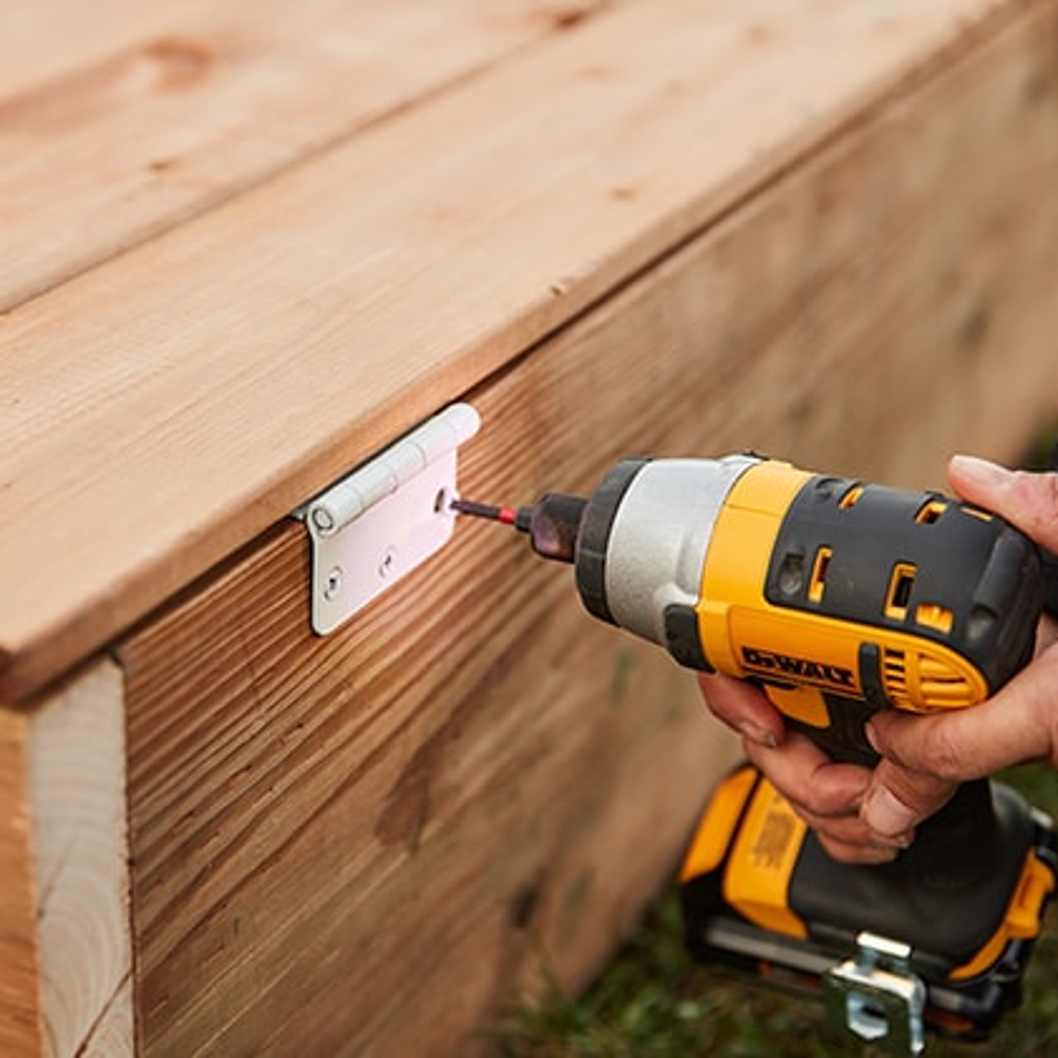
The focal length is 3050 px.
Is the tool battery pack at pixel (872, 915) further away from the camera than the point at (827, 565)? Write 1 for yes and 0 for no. 1
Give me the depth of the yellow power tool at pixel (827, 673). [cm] Approx. 87 centimeters
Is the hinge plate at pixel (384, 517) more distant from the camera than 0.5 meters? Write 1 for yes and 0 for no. 1
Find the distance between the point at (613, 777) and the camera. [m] Approx. 1.17 meters
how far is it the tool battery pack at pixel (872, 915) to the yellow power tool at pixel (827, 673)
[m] Approx. 0.19 meters
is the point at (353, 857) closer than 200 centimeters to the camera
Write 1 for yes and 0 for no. 1
